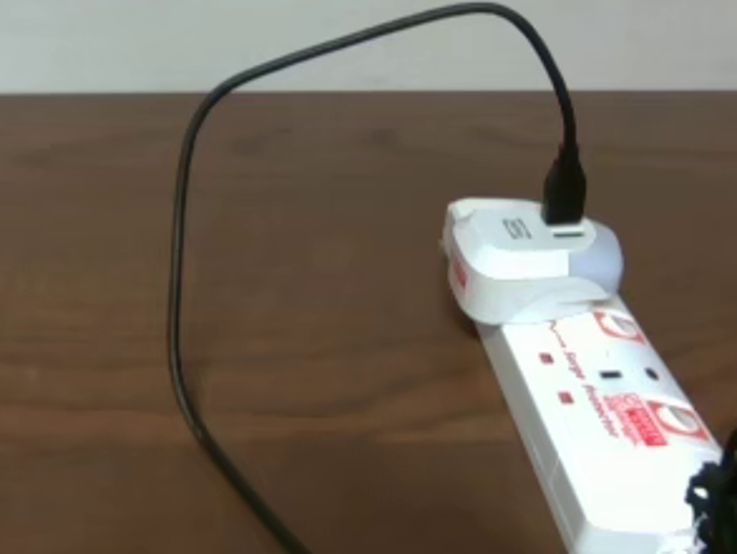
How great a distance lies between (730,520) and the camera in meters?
0.095

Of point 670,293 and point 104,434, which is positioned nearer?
point 104,434

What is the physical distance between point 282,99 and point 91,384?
30.3 centimetres

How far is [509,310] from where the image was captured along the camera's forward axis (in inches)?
13.83

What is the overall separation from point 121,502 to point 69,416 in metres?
0.050

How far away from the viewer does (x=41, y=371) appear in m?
0.338

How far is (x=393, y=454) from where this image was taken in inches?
12.41

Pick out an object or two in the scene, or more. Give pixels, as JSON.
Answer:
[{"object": "cable", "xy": [179, 220]}]

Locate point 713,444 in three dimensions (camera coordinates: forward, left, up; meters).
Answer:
(0.307, -0.121, -0.058)

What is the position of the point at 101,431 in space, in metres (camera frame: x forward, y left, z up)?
(0.313, 0.104, -0.060)

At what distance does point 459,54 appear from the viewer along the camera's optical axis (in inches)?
24.29

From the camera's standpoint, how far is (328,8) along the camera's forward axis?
0.582 metres

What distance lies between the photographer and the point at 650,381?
1.069ft

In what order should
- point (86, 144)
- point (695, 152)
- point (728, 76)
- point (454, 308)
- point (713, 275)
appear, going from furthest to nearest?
point (728, 76) > point (695, 152) > point (86, 144) > point (713, 275) > point (454, 308)

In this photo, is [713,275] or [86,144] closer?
[713,275]

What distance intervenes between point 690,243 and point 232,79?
0.316m

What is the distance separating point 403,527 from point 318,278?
0.482ft

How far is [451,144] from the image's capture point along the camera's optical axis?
526 millimetres
